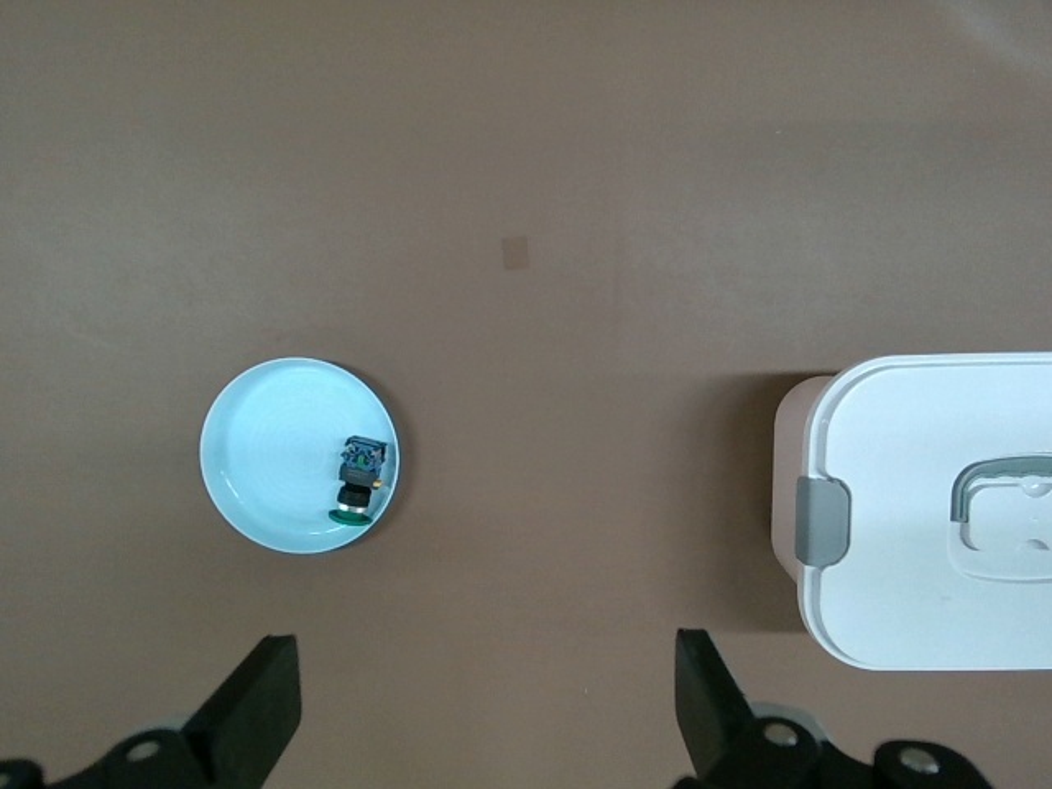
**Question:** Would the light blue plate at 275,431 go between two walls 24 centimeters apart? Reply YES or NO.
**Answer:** YES

